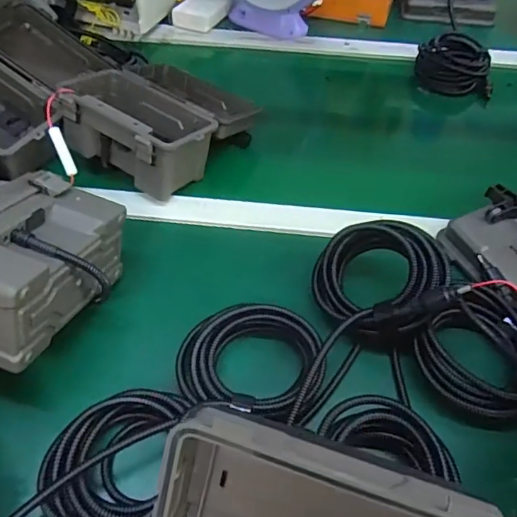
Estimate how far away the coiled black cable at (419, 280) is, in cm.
47.4
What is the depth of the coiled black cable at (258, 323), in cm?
43.7
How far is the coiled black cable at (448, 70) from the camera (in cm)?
80.7
